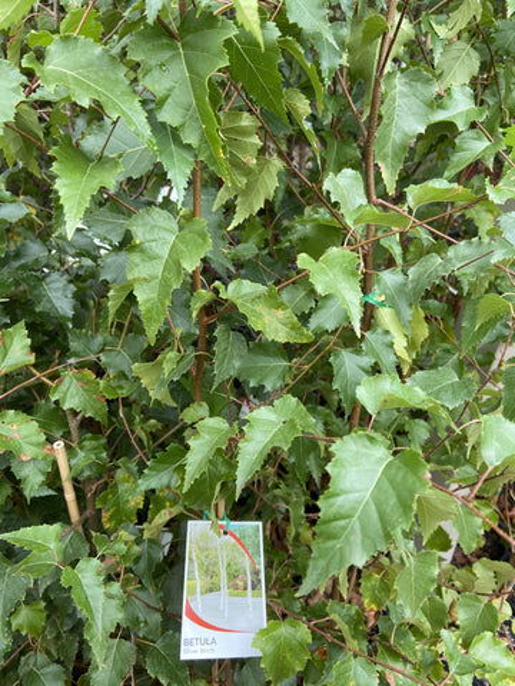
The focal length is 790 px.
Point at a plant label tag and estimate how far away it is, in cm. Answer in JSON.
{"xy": [222, 590], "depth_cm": 73.2}
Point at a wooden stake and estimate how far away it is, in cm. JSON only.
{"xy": [67, 483], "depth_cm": 79.4}
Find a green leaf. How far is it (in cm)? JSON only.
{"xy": [186, 79], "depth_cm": 57.8}
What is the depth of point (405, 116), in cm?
71.0
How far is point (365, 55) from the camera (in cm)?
77.0
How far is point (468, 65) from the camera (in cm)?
89.3
